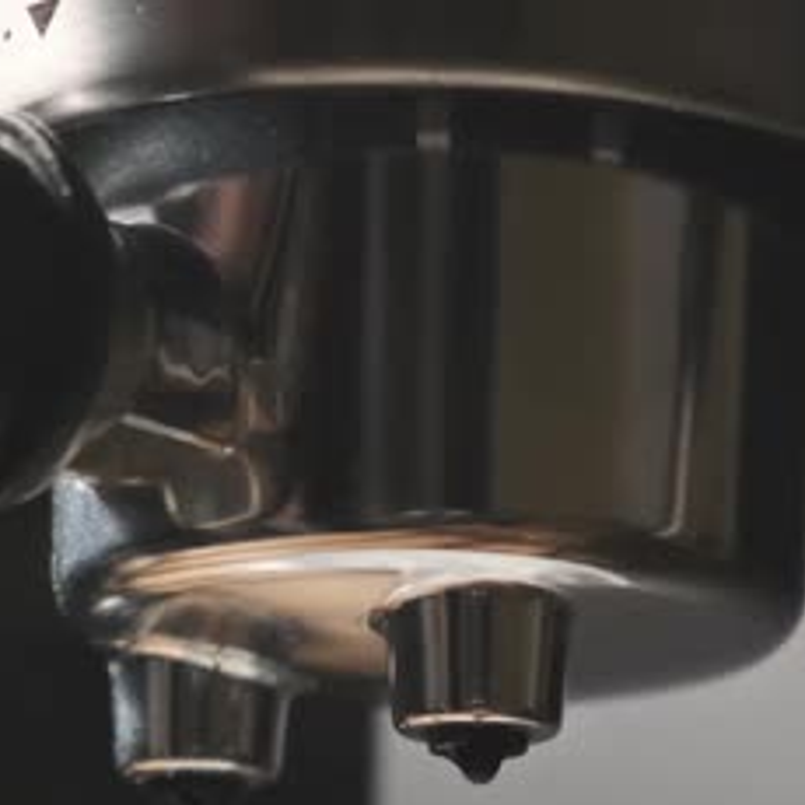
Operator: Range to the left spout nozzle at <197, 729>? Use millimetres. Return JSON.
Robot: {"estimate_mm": 362}
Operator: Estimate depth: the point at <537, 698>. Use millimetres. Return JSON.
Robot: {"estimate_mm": 340}
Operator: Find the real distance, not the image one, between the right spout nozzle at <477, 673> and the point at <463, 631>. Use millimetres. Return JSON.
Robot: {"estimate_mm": 4}
